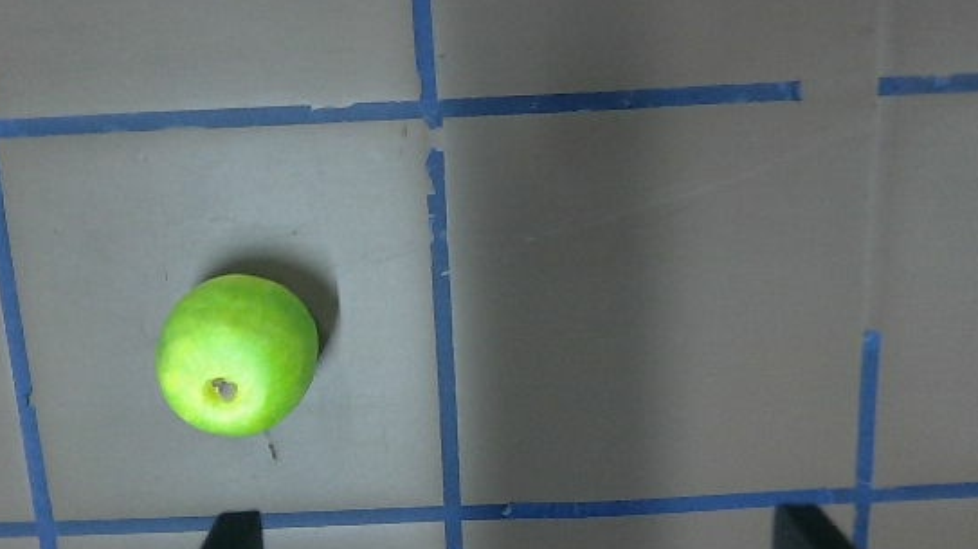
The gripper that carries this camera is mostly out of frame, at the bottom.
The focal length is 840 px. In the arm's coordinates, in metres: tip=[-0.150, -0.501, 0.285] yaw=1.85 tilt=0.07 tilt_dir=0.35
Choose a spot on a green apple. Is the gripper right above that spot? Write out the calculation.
Green apple: pixel (236, 357)
Spot straight below the gripper: (471, 232)
Offset right in the image ≈ -0.115 m
Offset up in the image ≈ -0.045 m
Image right, in the arm's axes = (cos(yaw), sin(yaw)) = (cos(1.85), sin(1.85)) = (-0.276, 0.961)
Image up, in the arm's axes = (-sin(yaw), cos(yaw)) = (-0.961, -0.276)
Move = offset right * image right + offset up * image up = -0.115 * (-0.276, 0.961) + (-0.045) * (-0.961, -0.276) = (0.075, -0.098) m
Target = tip + move = (-0.150, -0.501) + (0.075, -0.098) = (-0.075, -0.599) m
Length of the move = sqrt(0.075^2 + (-0.098)^2) = 0.123 m
Lined up (within 0.02 m)? 0.123 >= 0.02, so no
